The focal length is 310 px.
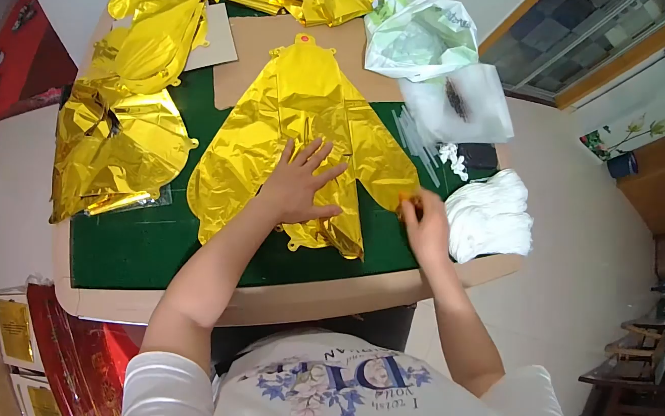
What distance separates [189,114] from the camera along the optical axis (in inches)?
18.91

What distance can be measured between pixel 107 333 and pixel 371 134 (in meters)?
0.80

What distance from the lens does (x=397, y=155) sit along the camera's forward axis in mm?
567

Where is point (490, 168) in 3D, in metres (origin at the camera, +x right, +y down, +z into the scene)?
(0.351, -0.086, 0.623)

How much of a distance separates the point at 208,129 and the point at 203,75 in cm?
11.2

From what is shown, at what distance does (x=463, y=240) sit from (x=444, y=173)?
0.15 meters

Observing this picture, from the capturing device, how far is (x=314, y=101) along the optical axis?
538mm

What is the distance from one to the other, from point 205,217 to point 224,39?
1.096 feet

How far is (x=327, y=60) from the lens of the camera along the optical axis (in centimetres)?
56.2

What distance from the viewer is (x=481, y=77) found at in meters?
0.65

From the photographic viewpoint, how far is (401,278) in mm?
513

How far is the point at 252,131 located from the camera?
1.662ft

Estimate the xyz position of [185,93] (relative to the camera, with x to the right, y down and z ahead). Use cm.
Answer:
(-26.5, -20.7, 48.9)

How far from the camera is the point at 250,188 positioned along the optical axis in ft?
1.58

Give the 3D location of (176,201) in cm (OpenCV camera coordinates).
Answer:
(-24.5, -1.0, 44.5)

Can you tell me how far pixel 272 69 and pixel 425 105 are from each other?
31.8 centimetres

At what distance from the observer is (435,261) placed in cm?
44.4
